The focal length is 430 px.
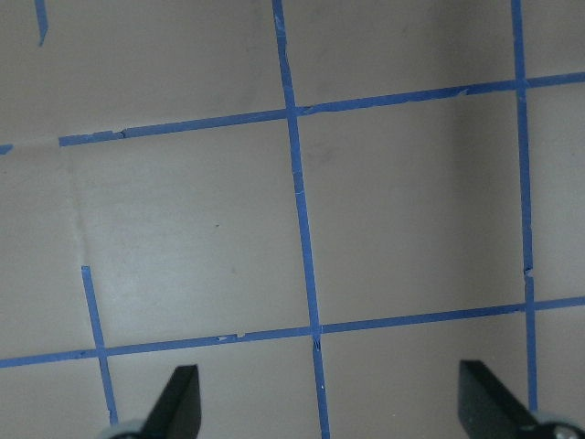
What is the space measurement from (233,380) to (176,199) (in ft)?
0.708

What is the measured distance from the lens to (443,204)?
17.93 inches

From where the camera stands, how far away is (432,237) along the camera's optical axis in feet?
1.513

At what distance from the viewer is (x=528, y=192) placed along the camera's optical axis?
1.483 ft

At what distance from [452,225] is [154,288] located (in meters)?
0.336

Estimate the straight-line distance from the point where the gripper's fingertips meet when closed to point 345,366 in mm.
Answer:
346

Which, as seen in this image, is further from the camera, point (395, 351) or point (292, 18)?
point (395, 351)

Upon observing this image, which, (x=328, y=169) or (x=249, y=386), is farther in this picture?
(x=249, y=386)

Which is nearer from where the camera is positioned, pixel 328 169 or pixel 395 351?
pixel 328 169

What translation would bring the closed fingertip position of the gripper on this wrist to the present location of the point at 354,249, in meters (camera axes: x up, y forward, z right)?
(0.025, 0.305, 0.054)

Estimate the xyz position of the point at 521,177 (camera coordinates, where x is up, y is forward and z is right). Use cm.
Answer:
(4.4, 45.0, 24.0)

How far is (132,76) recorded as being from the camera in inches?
17.38

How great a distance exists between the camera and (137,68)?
0.440m

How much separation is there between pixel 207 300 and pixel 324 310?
13.1 centimetres

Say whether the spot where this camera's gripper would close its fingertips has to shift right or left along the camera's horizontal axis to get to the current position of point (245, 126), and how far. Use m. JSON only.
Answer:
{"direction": "left", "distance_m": 0.063}

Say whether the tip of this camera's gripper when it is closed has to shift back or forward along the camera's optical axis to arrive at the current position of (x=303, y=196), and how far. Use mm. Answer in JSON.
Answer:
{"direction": "forward", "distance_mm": 297}

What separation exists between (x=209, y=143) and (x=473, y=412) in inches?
14.84

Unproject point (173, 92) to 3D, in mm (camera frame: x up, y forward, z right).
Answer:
(132, 443, -126)

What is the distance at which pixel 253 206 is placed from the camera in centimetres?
46.0

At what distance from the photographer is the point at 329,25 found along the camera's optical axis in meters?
0.430

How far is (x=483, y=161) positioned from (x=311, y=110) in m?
0.190

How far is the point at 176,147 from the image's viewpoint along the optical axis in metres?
0.452

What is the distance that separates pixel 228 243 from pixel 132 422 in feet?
0.808

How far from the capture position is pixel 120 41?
0.436m

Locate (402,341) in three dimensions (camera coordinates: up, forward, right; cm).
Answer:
(-13.8, 47.9, 12.2)
